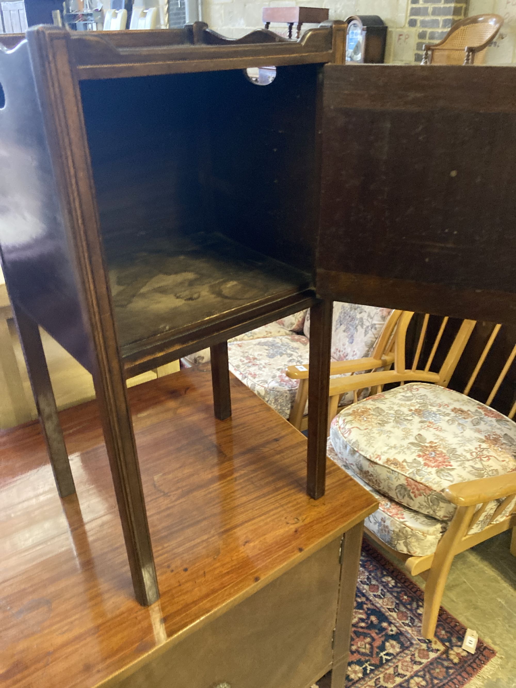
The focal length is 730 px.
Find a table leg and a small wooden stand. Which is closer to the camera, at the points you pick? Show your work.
Table leg: pixel (126, 481), depth ≈ 105.1 cm
Small wooden stand: pixel (294, 16), depth ≈ 367.9 cm
Comparison: 105.1 < 367.9
Closer: table leg
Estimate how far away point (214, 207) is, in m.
1.34
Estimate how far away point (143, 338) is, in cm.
103.6
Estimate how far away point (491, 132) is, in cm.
99.5
